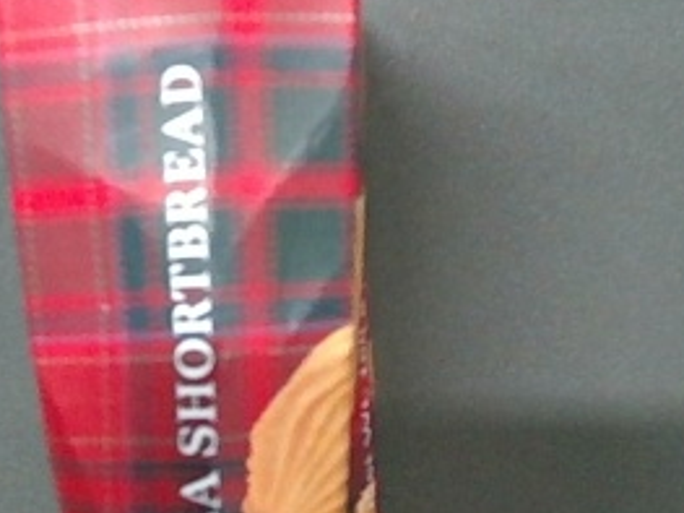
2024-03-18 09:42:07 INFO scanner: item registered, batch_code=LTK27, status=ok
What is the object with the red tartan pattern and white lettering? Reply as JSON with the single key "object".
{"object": "shortbread package"}
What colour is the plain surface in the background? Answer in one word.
Grey
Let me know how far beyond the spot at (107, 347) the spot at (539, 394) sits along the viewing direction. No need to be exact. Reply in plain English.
My estimate is 4 inches.
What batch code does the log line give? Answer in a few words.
Batch code LTK27
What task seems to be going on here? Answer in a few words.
Possibly picking up a packaged snack
